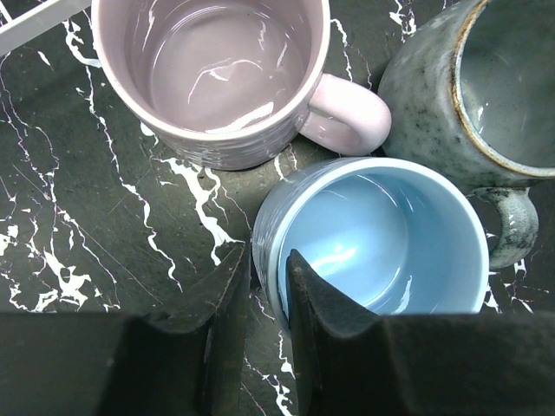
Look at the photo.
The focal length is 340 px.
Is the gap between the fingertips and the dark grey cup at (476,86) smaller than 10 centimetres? nope
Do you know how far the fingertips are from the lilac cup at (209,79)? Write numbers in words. twelve centimetres
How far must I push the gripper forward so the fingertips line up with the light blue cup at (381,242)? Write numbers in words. three centimetres
